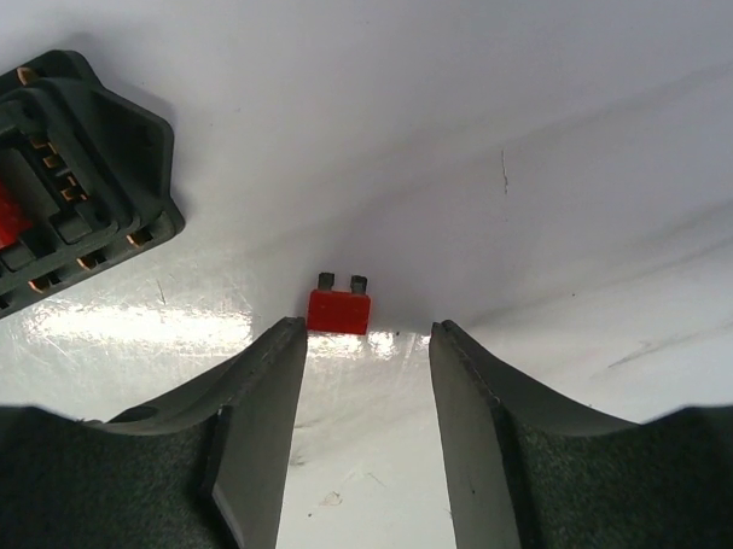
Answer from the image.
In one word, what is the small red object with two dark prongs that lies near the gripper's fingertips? Fuse
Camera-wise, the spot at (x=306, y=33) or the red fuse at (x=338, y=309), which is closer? the spot at (x=306, y=33)
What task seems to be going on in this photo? The gripper seems to be about to pick up a small red piece with two prongs from a pale surface.
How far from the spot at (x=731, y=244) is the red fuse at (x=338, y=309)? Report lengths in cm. ~12.9 cm
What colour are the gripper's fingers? Black or dark grey
